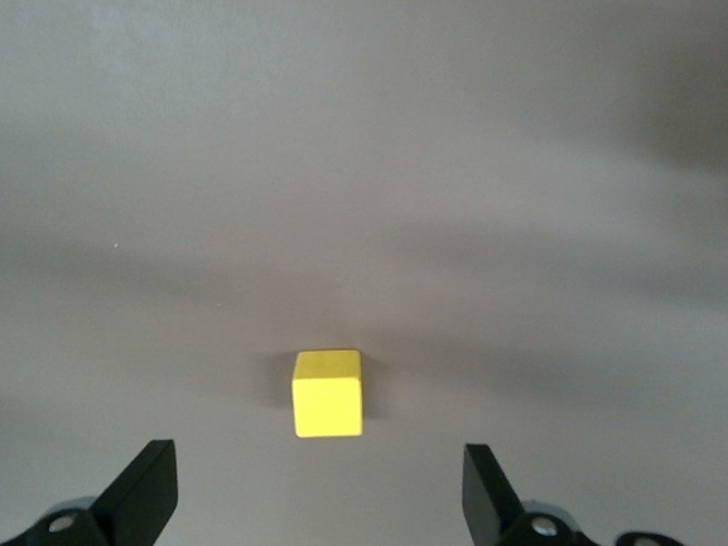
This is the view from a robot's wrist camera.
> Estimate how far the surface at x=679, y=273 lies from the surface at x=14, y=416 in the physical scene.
Close to 566 mm.
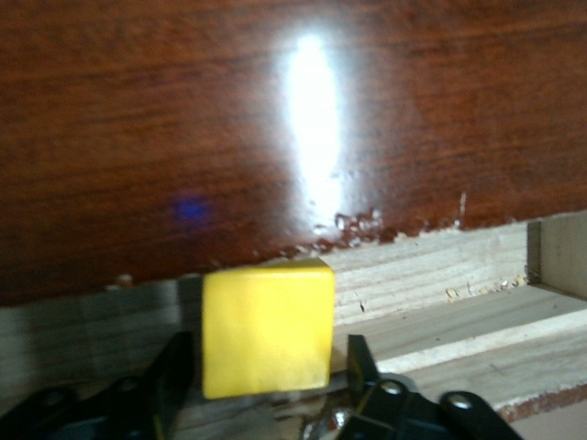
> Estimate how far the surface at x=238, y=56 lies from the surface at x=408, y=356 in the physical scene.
Close to 141 mm.
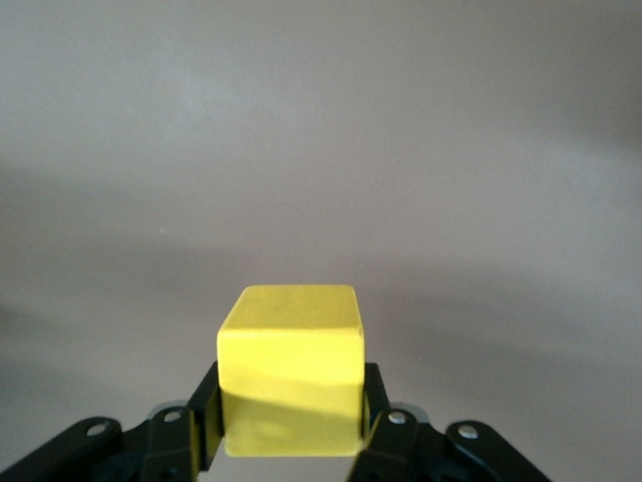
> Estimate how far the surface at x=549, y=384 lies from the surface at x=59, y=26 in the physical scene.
Close to 508 mm.
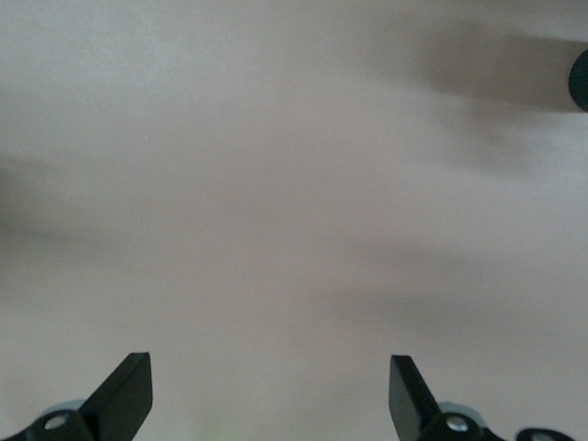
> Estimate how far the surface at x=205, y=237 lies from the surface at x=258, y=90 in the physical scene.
Close to 229 mm.
